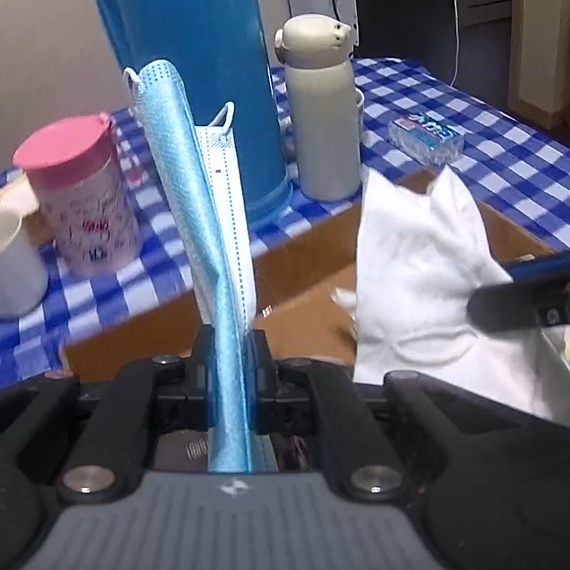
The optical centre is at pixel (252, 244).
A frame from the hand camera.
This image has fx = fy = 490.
Query: What is the position of the blue face mask in cm, measured from the camera along the axes x right, y down, z forward?
Result: (-1.3, -2.1, 16.2)
Query: xyz of the pink-lidded cup relative to the camera, in cm, axes x right, y down, z forward.
Result: (-13.9, -4.8, 40.1)
